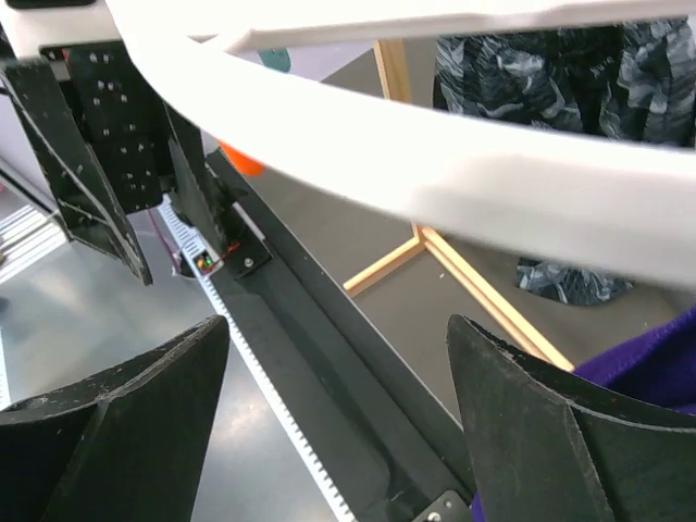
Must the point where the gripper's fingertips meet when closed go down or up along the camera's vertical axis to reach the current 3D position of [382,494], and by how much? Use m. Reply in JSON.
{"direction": "down", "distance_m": 0.230}

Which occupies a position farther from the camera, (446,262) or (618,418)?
(446,262)

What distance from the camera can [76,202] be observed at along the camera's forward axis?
0.24m

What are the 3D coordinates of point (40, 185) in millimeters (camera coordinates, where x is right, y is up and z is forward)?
(-585, 151, 802)

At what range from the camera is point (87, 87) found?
229mm

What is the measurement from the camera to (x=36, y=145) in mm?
221

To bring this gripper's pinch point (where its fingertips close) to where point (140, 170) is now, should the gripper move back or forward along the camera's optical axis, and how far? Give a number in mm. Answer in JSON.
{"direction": "forward", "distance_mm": 116}

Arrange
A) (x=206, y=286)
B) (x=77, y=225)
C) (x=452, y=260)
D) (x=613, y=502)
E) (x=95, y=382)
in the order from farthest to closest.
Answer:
(x=206, y=286) > (x=452, y=260) > (x=77, y=225) > (x=95, y=382) > (x=613, y=502)

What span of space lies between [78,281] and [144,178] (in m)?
0.62

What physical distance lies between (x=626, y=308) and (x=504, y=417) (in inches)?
19.87

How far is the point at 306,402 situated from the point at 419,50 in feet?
2.42

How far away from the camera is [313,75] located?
2.986 feet

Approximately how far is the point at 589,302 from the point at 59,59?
1.830 ft

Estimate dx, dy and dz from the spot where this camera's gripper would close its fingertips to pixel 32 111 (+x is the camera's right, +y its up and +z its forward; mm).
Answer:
(-148, 94, 54)

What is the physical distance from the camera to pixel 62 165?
0.691ft

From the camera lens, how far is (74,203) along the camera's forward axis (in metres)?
0.24

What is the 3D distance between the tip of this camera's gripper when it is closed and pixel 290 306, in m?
0.48

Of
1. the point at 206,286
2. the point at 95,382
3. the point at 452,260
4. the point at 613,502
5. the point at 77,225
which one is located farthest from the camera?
the point at 206,286

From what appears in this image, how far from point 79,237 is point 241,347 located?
38.0 centimetres

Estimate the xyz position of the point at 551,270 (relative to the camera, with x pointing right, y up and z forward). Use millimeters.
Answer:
(262, -7, 545)

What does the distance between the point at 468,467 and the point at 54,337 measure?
0.68 metres

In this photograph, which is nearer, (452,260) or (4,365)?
(452,260)

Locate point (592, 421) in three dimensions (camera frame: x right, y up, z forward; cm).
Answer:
(3.7, -2.4, 6.5)

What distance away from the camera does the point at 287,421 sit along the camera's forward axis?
20.85 inches

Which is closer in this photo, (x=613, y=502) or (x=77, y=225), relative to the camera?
(x=613, y=502)

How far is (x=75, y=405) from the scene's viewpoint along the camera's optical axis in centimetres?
7.2

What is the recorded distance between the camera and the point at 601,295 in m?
0.51
